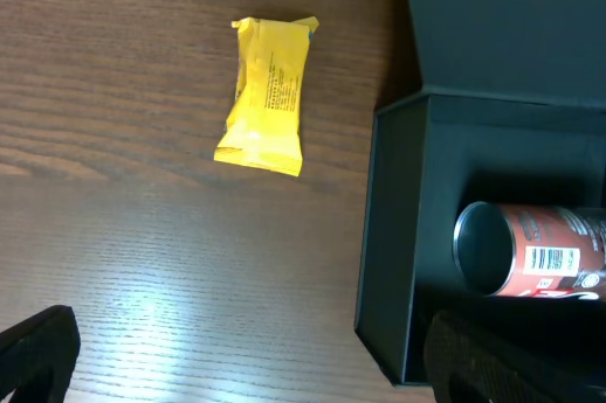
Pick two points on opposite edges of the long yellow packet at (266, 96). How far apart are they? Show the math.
Real span ≈ 10.5 cm
Opposite edges: (257, 167), (276, 21)
Span in pixels = √((276 - 257)² + (167 - 21)²) = 147 px
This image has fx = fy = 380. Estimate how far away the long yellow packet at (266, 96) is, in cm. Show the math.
Depth = focal length · real span / span in pixels = 380 · 10.5 / 147 = 27.1 cm
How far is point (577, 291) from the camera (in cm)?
25.1
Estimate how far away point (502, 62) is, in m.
0.231
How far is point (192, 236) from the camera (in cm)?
30.4
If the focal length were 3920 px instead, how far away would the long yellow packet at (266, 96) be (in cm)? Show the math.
Depth = focal length · real span / span in pixels = 3920 · 10.5 / 147 = 280.0 cm
